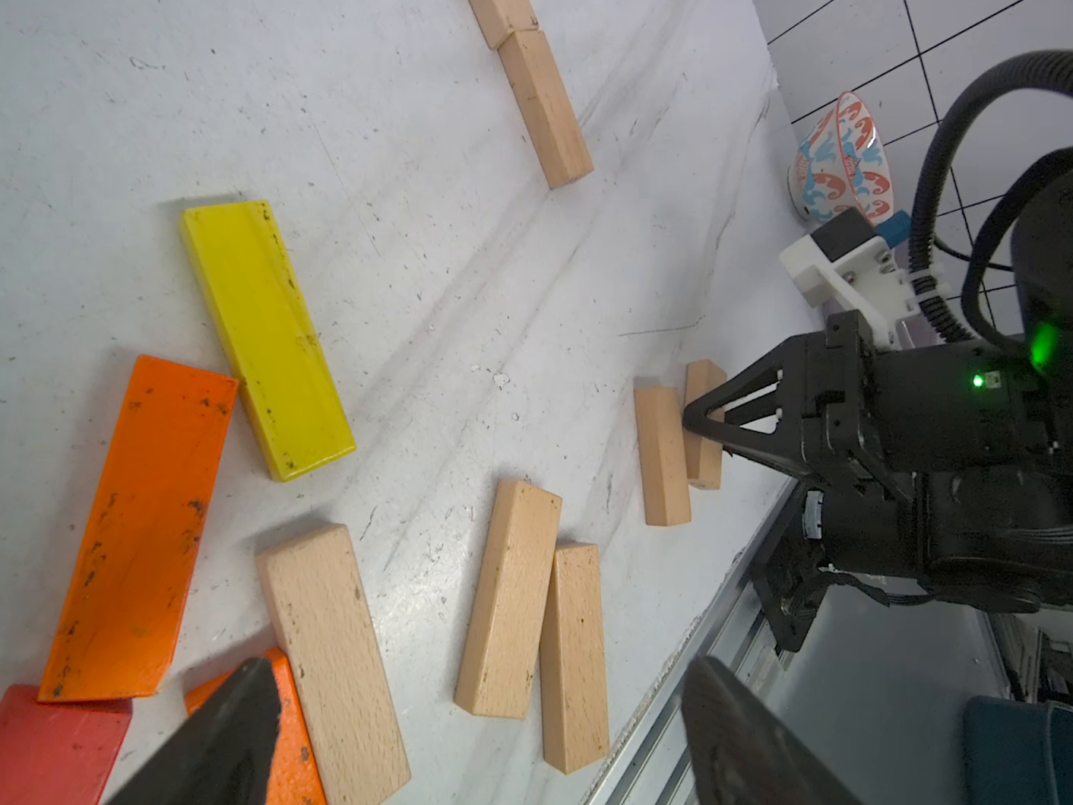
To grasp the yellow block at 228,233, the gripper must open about 1 in.
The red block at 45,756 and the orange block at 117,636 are 1 in apart.
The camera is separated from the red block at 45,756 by 5 in.
